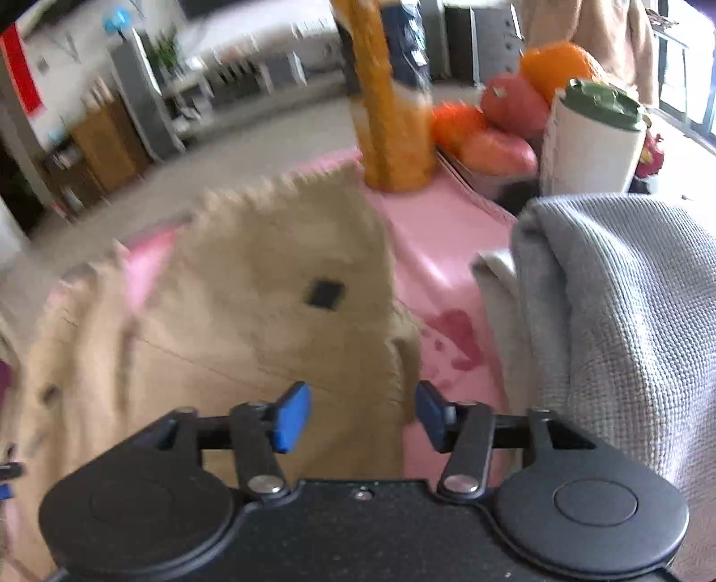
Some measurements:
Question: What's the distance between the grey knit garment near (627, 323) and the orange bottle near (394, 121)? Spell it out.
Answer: Twenty-eight centimetres

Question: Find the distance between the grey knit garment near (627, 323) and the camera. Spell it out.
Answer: Ten centimetres

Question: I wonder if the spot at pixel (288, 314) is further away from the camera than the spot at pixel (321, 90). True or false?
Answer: False

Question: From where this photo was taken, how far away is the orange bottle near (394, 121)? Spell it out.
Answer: Twenty-nine centimetres

